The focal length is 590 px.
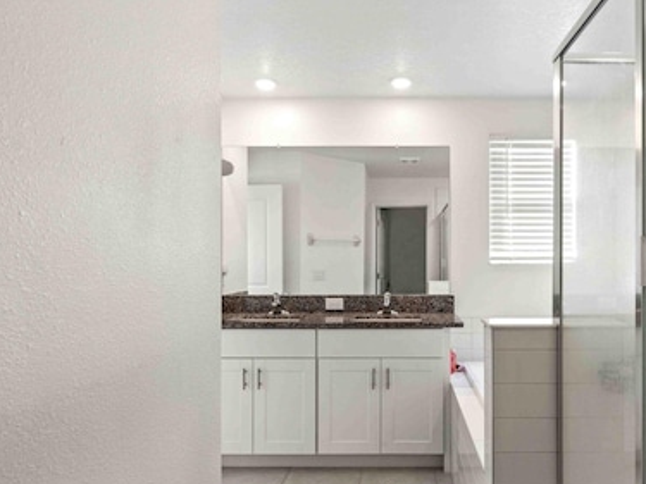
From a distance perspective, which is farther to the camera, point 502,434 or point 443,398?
point 443,398

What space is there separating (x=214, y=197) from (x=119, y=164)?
17.0 inches

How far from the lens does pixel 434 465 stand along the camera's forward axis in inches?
135

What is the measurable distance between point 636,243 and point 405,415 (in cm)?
243

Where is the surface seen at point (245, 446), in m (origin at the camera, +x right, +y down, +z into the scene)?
(-0.45, 1.21, 3.51)

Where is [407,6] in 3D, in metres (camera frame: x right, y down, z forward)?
(0.37, -1.02, 2.57)

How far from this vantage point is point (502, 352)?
5.68 ft

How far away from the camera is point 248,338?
11.6 feet

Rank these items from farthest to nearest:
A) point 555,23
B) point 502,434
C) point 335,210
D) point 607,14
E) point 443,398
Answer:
point 335,210 > point 443,398 > point 555,23 > point 502,434 > point 607,14

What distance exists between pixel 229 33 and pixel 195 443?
2.33 metres

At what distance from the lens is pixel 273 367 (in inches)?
138

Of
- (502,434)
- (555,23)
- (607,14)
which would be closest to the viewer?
(607,14)

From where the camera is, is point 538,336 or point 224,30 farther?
point 224,30

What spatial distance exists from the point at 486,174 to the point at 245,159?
1.62 metres

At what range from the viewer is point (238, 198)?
4.08 meters

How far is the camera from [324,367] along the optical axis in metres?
3.47

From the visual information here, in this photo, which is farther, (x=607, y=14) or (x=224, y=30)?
(x=224, y=30)

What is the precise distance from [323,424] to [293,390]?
266 mm

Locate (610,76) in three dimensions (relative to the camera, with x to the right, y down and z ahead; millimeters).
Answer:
(710, -409, 1390)

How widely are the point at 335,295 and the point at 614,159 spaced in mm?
2755

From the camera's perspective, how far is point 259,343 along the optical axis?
354 cm

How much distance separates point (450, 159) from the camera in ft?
12.8

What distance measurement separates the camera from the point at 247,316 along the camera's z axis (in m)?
3.98
